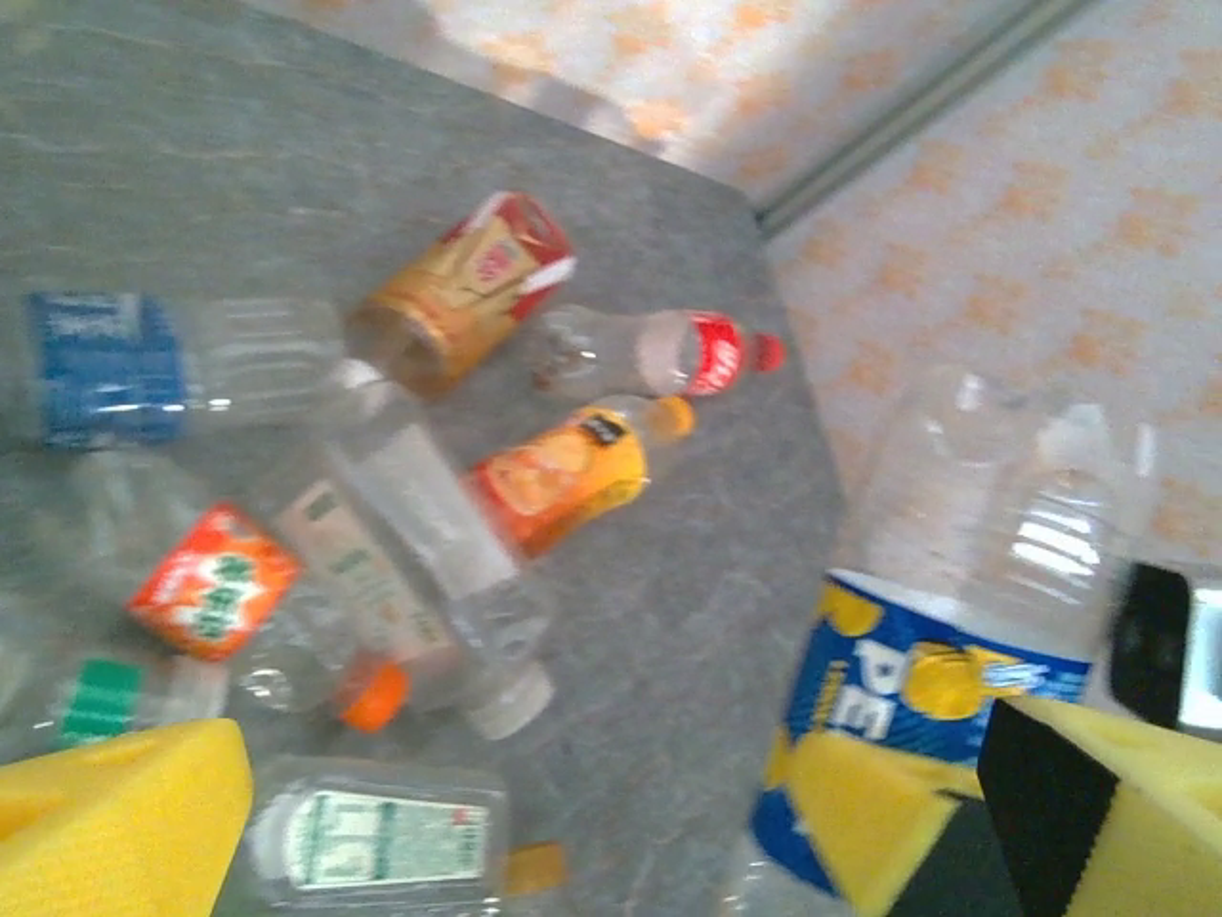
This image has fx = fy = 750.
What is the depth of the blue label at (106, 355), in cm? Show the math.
True size ≈ 5.8 cm
Edge pixels: (102, 295), (113, 444)
Size in the image = √((113 − 102)² + (444 − 295)²) = 149 px
Depth = focal length × true size ÷ size in the image = 750 × 5.8 ÷ 149 = 29.2 cm
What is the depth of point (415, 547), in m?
0.30
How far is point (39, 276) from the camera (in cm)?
33.3
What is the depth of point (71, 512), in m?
0.27
